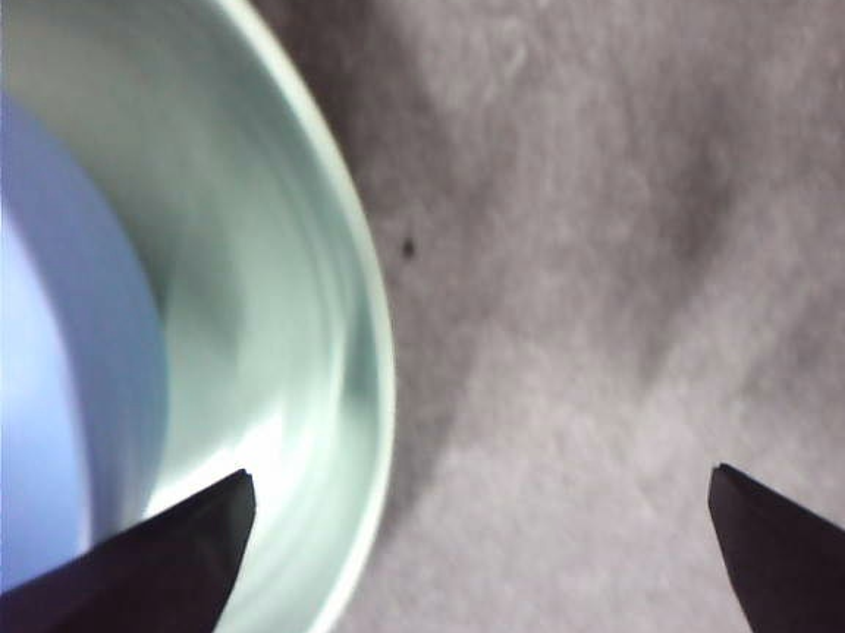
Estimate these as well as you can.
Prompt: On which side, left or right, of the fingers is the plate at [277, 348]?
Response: Left

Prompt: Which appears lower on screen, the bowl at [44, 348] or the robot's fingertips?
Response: The robot's fingertips

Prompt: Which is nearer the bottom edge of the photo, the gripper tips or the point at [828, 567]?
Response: The point at [828, 567]

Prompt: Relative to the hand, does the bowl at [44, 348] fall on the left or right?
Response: Left

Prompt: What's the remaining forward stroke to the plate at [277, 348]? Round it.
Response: 4 cm

